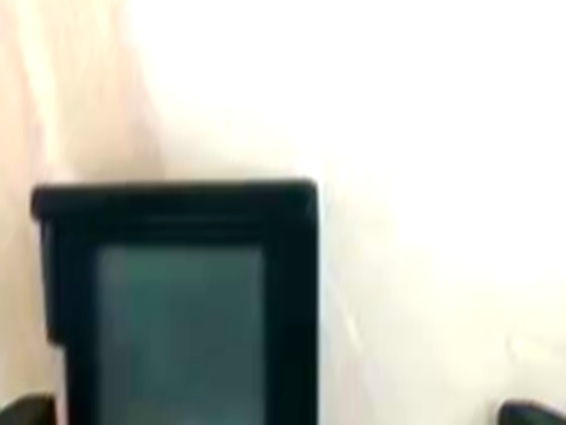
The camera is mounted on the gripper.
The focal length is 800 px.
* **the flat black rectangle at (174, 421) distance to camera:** 11 centimetres.
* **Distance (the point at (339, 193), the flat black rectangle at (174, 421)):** 4 centimetres.
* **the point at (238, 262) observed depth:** 10 centimetres.
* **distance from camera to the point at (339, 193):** 11 centimetres.
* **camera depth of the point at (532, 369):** 11 centimetres.
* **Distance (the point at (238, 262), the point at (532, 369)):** 4 centimetres.
